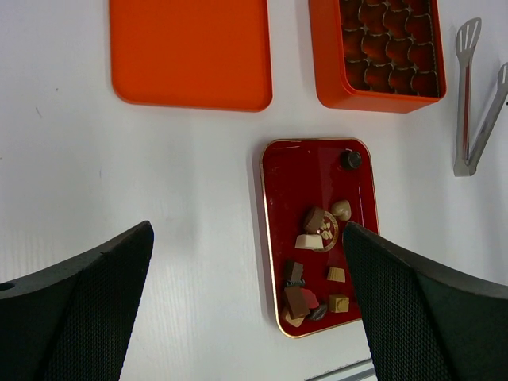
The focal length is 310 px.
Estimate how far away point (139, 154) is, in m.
0.334
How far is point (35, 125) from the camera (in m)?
0.299
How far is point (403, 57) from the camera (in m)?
0.434
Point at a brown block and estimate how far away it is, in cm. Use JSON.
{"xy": [294, 297], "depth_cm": 36.7}
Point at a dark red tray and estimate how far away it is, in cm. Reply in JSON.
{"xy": [304, 176], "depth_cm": 40.6}
